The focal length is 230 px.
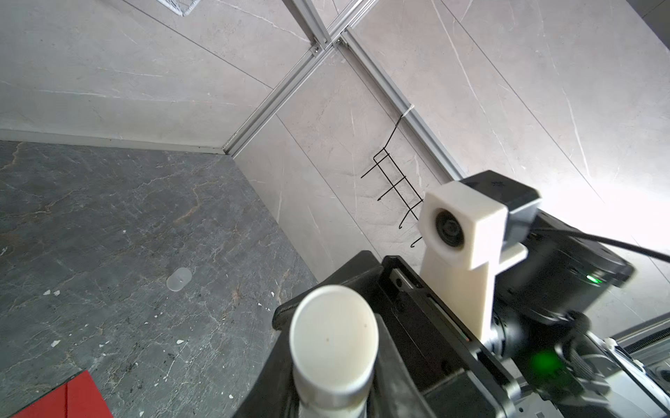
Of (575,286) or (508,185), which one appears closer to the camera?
(508,185)

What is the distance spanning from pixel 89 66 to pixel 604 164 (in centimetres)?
100.0

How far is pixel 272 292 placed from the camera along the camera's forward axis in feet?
1.716

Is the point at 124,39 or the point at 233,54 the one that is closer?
the point at 124,39

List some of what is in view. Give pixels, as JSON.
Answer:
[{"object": "small clear cap", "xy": [179, 278]}]

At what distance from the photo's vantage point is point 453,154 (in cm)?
61.4

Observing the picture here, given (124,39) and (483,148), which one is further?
(483,148)

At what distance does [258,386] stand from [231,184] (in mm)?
636

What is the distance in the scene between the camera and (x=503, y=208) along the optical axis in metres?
0.100

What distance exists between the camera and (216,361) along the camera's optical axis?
0.351m

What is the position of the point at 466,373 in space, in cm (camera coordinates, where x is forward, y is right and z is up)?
(10.9, 6.1, -7.7)

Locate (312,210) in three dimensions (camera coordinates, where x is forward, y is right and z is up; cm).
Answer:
(73.4, -7.1, -3.6)

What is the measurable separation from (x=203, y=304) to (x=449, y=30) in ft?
2.545

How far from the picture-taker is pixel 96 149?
39.8 centimetres

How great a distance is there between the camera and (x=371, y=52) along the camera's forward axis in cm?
63.6

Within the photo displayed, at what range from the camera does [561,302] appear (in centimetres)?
15.4

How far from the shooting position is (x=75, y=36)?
30.3 centimetres

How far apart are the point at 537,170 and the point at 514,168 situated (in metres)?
0.049
